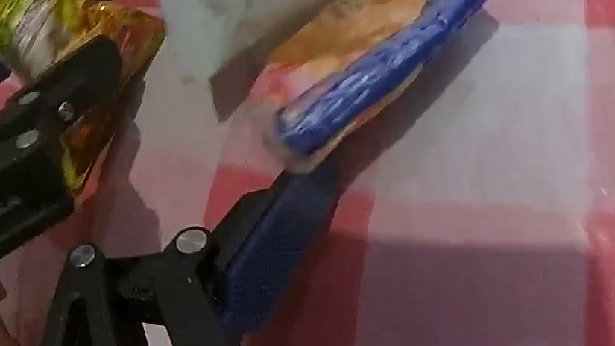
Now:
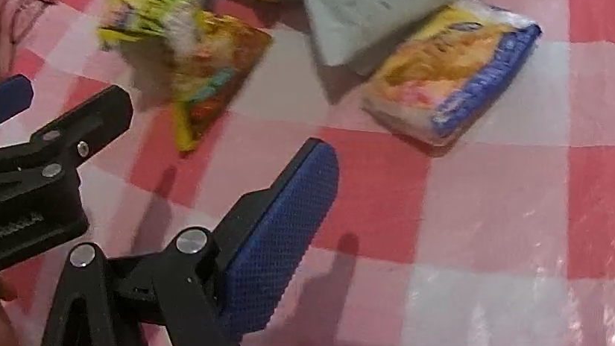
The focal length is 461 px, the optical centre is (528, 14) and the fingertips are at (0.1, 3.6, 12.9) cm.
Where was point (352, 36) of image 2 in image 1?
[223, 31]
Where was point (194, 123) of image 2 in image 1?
[80, 150]
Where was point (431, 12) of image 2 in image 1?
out of view
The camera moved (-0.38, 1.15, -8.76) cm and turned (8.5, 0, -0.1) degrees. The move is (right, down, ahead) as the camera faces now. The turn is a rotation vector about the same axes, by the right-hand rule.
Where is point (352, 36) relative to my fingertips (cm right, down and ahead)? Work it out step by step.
In image 1: (223, 31)
Lens distortion: too large to triangulate
Estimated depth ≈ 19.0 cm
Right of the camera ≈ -7.6 cm
Down from the camera ≈ 1.0 cm
Offset = (right, down, depth) - fingertips = (-7.6, 1.0, 19.0) - (0.1, 3.6, 12.9) = (-7.7, -2.6, 6.1) cm
Between the fingers? no
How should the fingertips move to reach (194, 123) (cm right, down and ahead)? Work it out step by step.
In image 1: (80, 150)
Lens distortion: too large to triangulate
Estimated depth ≈ 17.9 cm
Right of the camera ≈ -16.5 cm
Down from the camera ≈ 5.4 cm
Offset = (right, down, depth) - fingertips = (-16.5, 5.4, 17.9) - (0.1, 3.6, 12.9) = (-16.6, 1.8, 5.0) cm
Between the fingers? no
